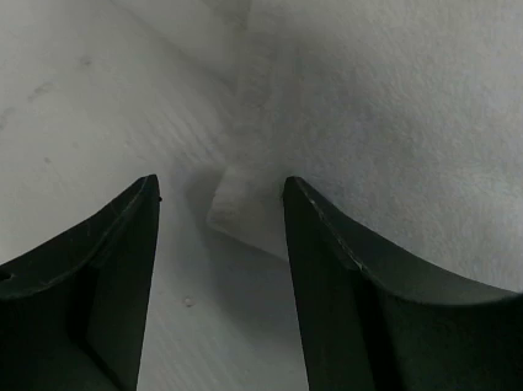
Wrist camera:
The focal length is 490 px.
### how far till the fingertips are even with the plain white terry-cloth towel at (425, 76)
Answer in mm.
22

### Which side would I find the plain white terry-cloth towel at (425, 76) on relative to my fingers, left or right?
right

